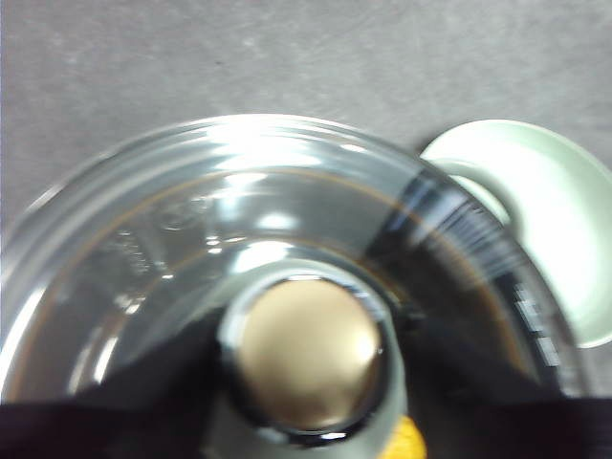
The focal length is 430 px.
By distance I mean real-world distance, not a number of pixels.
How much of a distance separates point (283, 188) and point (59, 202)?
9.7 centimetres

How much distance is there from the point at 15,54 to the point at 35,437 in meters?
0.43

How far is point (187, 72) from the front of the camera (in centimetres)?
39.4

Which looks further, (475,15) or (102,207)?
(475,15)

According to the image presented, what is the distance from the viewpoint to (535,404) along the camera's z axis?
6.5 cm

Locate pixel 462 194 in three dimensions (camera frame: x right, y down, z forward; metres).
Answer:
(0.072, -0.017, 0.211)

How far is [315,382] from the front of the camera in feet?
0.36

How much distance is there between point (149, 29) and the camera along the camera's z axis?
409 millimetres

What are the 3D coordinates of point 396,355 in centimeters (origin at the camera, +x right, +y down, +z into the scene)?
(2.4, 3.6, 12.5)

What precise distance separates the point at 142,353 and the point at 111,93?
0.25 metres

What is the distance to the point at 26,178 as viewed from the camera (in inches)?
12.95

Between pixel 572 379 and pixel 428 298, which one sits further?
pixel 428 298

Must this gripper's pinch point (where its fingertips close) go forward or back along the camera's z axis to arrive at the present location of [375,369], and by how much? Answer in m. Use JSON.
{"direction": "back", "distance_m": 0.018}

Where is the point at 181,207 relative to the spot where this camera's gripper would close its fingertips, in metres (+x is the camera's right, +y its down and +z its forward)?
(-0.062, -0.038, 0.073)

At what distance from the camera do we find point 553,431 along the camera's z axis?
0.06 metres

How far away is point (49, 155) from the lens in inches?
13.36

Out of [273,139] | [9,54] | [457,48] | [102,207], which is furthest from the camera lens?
[457,48]

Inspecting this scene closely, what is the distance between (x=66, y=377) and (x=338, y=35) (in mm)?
391

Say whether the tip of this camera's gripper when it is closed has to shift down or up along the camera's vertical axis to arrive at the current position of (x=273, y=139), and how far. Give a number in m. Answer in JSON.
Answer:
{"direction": "up", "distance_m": 0.071}

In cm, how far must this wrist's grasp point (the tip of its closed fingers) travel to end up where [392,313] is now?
11.2

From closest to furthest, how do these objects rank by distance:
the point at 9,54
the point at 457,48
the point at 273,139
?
1. the point at 273,139
2. the point at 9,54
3. the point at 457,48

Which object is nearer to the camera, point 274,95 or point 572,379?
point 572,379

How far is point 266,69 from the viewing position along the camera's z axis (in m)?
0.41

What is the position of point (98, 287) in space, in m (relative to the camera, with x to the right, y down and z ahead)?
(-0.097, 0.026, 0.197)

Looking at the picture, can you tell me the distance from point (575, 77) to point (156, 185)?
1.553ft

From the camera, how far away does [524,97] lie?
1.473 feet

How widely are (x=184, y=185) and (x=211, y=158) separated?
18 mm
